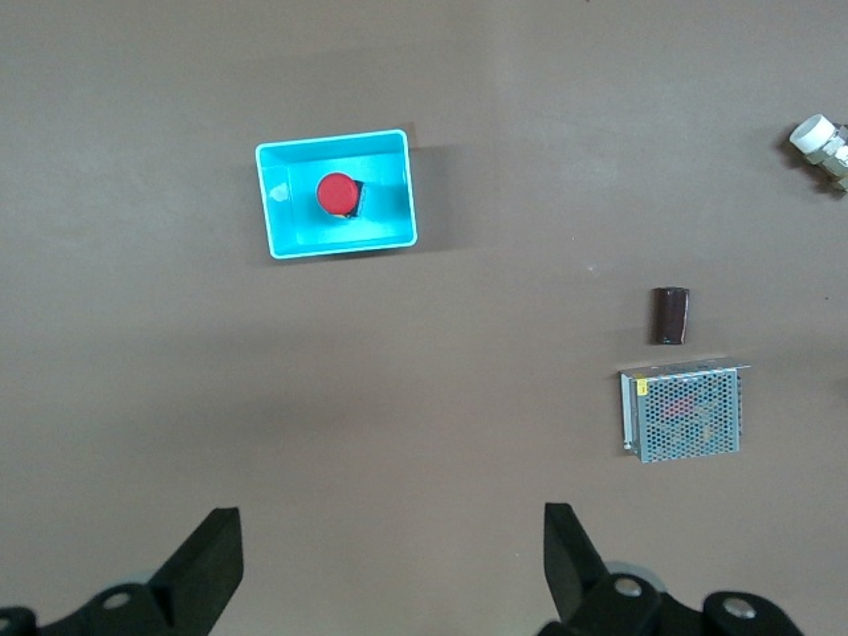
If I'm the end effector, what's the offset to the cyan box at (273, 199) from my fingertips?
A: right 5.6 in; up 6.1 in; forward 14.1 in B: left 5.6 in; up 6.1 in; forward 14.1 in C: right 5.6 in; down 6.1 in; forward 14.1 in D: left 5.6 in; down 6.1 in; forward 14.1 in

B: left 5.6 in; up 6.1 in; forward 14.1 in

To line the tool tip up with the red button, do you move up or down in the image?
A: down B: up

B: up

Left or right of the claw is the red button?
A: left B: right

A: left

